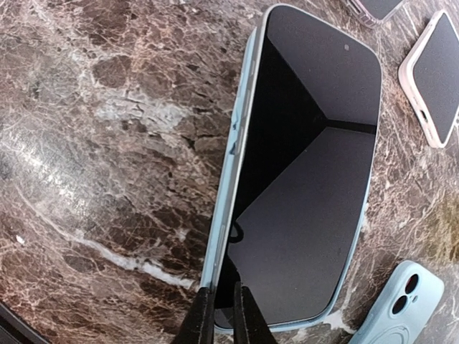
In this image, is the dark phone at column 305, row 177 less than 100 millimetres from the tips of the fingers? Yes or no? Yes
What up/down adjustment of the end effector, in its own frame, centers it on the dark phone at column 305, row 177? Up: 43 millimetres
